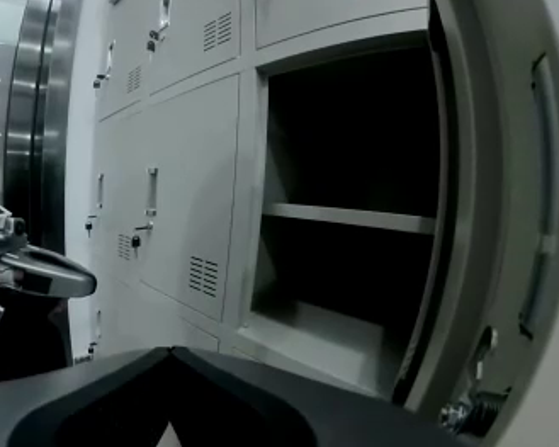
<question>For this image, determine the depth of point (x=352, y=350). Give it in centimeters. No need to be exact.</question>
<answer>39 centimeters</answer>
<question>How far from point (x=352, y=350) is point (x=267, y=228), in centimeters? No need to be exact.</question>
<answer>24 centimeters</answer>
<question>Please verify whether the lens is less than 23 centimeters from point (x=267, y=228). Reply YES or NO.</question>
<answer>NO</answer>
